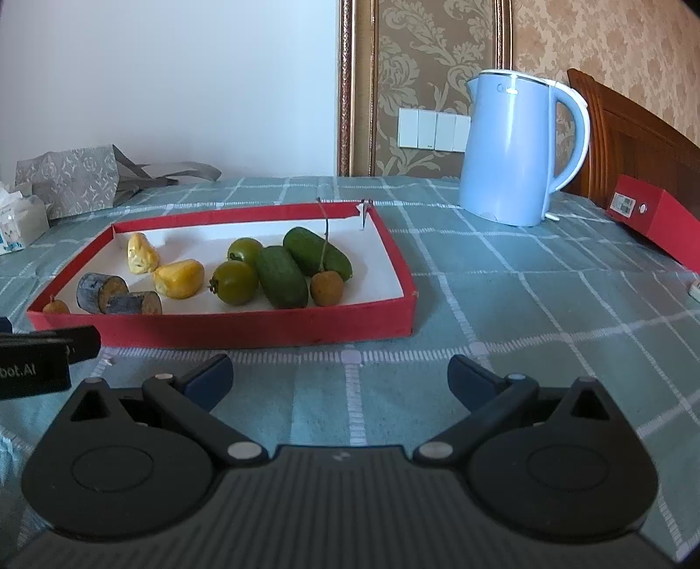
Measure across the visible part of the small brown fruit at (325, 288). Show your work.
True size ≈ 2.5 cm
Opposite edges: (309, 288), (343, 288)
Size in pixels = 343 − 309 = 34 px
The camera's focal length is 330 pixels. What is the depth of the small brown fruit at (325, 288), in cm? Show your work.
Depth = focal length × true size ÷ size in pixels = 330 × 2.5 ÷ 34 = 24.3 cm
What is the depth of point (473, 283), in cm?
29.1
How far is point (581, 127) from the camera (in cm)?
34.1
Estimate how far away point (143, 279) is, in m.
0.276
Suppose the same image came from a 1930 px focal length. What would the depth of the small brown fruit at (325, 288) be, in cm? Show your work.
Depth = focal length × true size ÷ size in pixels = 1930 × 2.5 ÷ 34 = 141.9 cm
